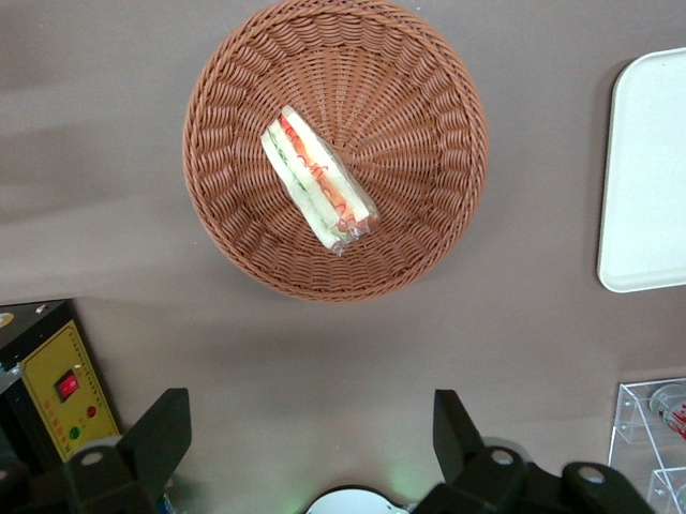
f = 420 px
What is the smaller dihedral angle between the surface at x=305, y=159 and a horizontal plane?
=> 39 deg
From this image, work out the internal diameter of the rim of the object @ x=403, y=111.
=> 0.274 metres
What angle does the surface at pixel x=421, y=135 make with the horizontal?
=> 6 deg
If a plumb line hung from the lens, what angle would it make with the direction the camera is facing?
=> 21 deg
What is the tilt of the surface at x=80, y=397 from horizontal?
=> 90 deg
